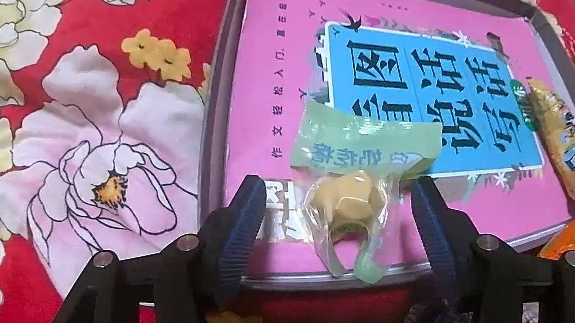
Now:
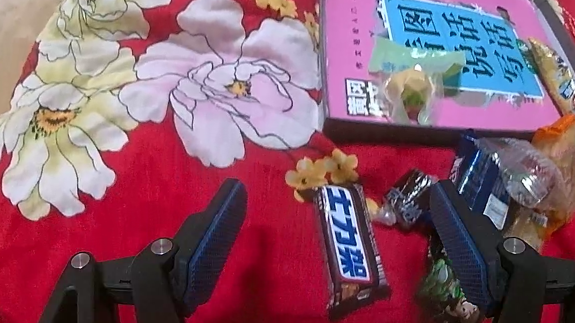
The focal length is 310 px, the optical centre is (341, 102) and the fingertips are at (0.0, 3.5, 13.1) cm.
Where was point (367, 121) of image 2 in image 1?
[271, 280]
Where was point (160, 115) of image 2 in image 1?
[25, 232]
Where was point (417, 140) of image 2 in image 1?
[354, 289]
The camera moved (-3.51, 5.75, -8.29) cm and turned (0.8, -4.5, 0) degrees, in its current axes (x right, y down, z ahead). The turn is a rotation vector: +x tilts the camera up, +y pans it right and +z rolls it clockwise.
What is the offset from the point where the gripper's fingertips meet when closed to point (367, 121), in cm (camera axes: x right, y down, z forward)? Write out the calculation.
Same point in image 1: (271, 280)
Lens distortion: too large to triangulate
Depth ≈ 17.9 cm
Right of the camera = (x - centre x) * depth / focal length = (367 - 341) * 17.9 / 310 = 1.5 cm
Down from the camera = (y - centre y) * depth / focal length = (121 - 102) * 17.9 / 310 = 1.1 cm
From the fingertips = (right, down, depth) - fingertips = (1.5, 1.1, 17.9) - (0.0, 3.5, 13.1) = (1.5, -2.4, 4.8) cm
Between the fingers? no
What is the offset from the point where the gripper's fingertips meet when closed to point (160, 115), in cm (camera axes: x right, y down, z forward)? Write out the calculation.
Same point in image 1: (25, 232)
Lens distortion: too large to triangulate
Depth ≈ 17.4 cm
Right of the camera ≈ -11.6 cm
Down from the camera ≈ 0.8 cm
From the fingertips = (right, down, depth) - fingertips = (-11.6, 0.8, 17.4) - (0.0, 3.5, 13.1) = (-11.6, -2.7, 4.3) cm
Between the fingers? no
